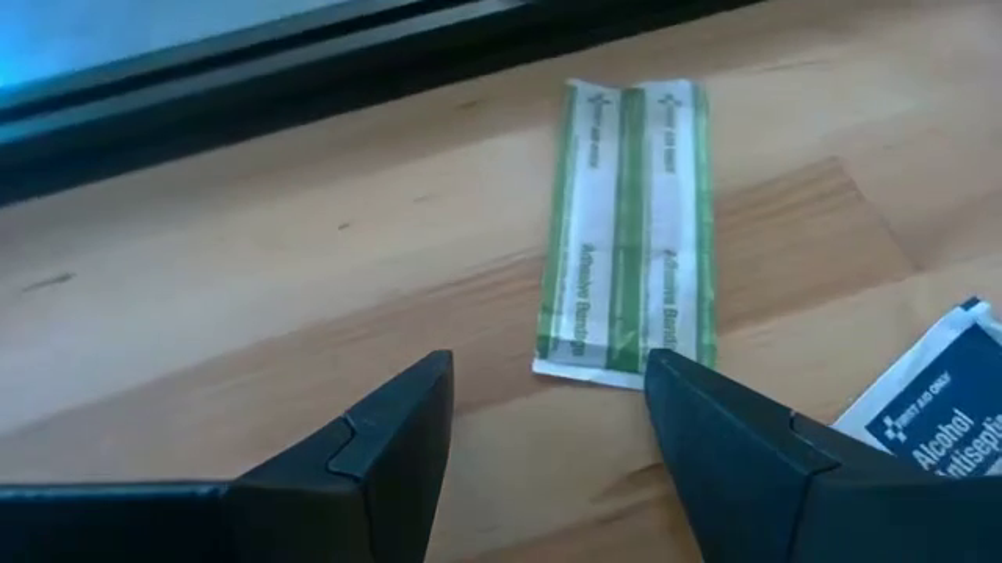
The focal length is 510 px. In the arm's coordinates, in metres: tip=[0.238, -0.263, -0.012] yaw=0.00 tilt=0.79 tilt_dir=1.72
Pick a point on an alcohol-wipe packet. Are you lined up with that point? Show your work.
Alcohol-wipe packet: pixel (932, 390)
Where the gripper would land if lowered vertically: (560, 377)
Gap right in the image ≈ 0.080 m
Gap up in the image ≈ -0.004 m
Image right, in the arm's axes = (cos(yaw), sin(yaw)) = (cos(0.00), sin(0.00)) = (1.000, 0.000)
Image up, in the arm's axes = (-sin(yaw), cos(yaw)) = (0.000, 1.000)
Move = gap right × image right + gap up × image up = 0.080 × (1.000, 0.000) + (-0.004) × (0.000, 1.000) = (0.080, -0.004) m
Goal = tip + move = (0.238, -0.263) + (0.080, -0.004) = (0.318, -0.267) m
Distance to move = √(0.080² + (-0.004)²) = 0.080 m
Lined up (within 0.02 m)? 0.080 ≥ 0.02, so no
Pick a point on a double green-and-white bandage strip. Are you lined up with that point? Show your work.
Double green-and-white bandage strip: pixel (628, 227)
Where the gripper would land if lowered vertically: (560, 377)
Gap right in the image ≈ 0.019 m
Gap up in the image ≈ 0.039 m
Image right, in the arm's axes = (cos(yaw), sin(yaw)) = (cos(0.00), sin(0.00)) = (1.000, 0.000)
Image up, in the arm's axes = (-sin(yaw), cos(yaw)) = (0.000, 1.000)
Move = gap right × image right + gap up × image up = 0.019 × (1.000, 0.000) + 0.039 × (0.000, 1.000) = (0.019, 0.039) m
Goal = tip + move = (0.238, -0.263) + (0.019, 0.039) = (0.257, -0.224) m
Distance to move = √(0.019² + 0.039²) = 0.043 m
Lined up (within 0.02 m)? 0.043 ≥ 0.02, so no
